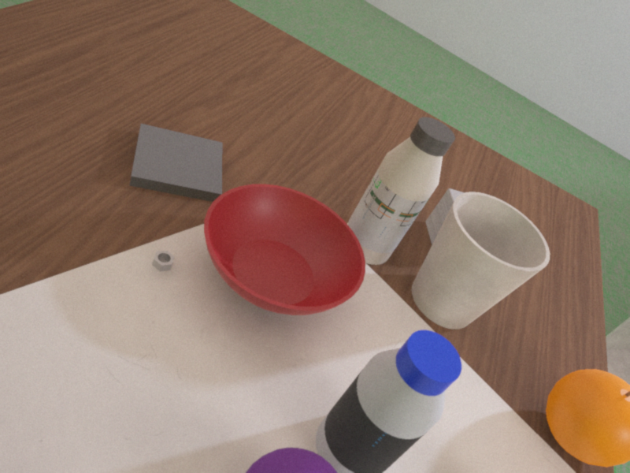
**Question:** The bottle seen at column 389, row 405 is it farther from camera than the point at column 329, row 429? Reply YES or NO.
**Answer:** NO

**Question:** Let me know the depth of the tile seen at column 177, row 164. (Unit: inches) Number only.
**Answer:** 17.6

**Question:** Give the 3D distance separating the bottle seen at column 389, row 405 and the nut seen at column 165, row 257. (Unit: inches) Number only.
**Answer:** 7.6

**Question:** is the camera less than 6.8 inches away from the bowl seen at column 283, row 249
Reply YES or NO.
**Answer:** NO

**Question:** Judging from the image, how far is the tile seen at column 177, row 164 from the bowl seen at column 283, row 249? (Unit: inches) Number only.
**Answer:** 4.5

